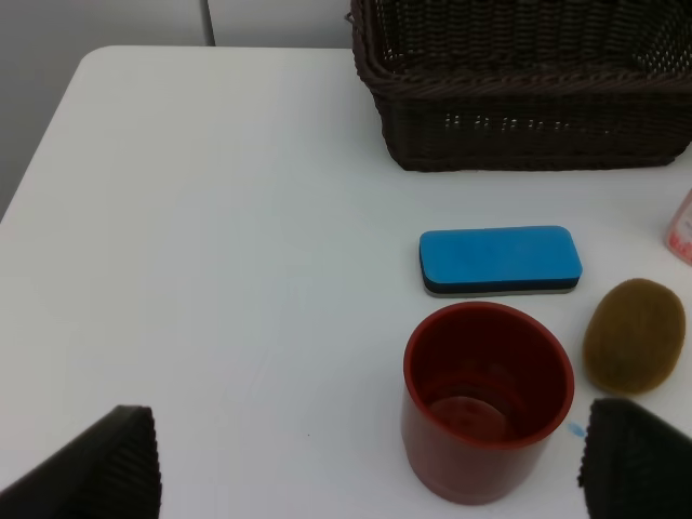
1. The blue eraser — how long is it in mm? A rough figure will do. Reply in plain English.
The longest measurement of the blue eraser is around 113 millimeters.
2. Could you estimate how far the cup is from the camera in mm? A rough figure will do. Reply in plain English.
The estimated depth of the cup from the camera is 403 millimeters.
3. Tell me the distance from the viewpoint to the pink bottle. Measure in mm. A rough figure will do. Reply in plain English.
Looking through the camera, the pink bottle is about 498 millimeters away.
